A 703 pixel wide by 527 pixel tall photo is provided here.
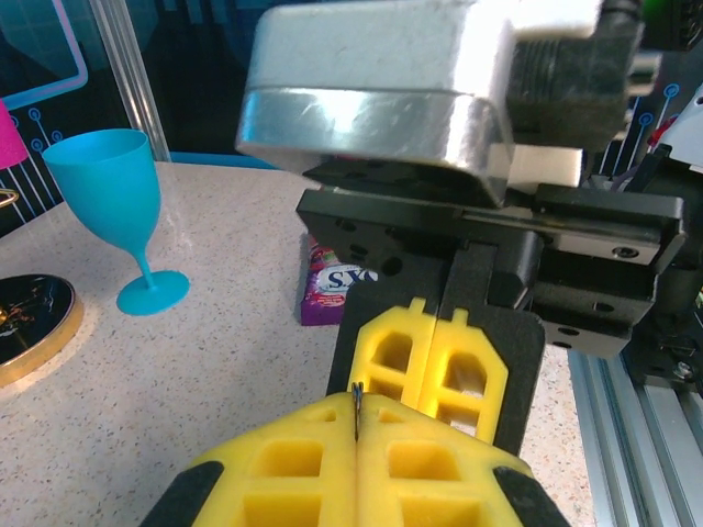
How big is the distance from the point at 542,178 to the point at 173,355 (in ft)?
1.194

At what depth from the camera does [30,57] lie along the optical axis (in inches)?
23.53

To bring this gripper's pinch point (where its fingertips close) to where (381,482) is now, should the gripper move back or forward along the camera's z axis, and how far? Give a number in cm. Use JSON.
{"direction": "back", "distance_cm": 3.3}

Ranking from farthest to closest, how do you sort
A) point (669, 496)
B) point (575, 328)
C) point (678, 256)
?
point (678, 256) → point (669, 496) → point (575, 328)

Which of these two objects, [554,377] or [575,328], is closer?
[575,328]

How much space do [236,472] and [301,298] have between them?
0.385 meters

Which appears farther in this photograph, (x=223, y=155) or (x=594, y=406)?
(x=223, y=155)

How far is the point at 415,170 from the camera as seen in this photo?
65 millimetres

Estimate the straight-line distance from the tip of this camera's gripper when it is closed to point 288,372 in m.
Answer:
0.284

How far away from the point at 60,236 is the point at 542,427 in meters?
0.608

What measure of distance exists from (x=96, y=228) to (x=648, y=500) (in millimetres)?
467

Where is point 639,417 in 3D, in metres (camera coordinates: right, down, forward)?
(0.214, 0.115, 0.314)

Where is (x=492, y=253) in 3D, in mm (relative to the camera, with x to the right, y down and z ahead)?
(35, -2, 106)

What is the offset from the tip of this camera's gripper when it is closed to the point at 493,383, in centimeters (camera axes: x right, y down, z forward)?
(3.2, -0.6, 0.8)

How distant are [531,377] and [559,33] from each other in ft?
0.237

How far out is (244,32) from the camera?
0.671 meters

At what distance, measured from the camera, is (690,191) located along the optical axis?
1.023 feet

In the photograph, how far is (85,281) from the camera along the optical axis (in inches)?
19.08

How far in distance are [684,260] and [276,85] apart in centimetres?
37.9

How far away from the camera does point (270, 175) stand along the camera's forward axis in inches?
27.67

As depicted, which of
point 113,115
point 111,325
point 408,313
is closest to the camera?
point 408,313

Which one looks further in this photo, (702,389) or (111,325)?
(111,325)

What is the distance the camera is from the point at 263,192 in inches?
25.61

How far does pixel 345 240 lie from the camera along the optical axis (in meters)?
0.134

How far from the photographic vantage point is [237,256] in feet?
1.685

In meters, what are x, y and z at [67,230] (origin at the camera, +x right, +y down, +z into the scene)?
(-0.391, -0.045, 0.583)

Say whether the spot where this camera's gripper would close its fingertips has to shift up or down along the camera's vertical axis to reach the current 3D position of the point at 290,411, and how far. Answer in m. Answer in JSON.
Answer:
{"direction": "down", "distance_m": 0.082}
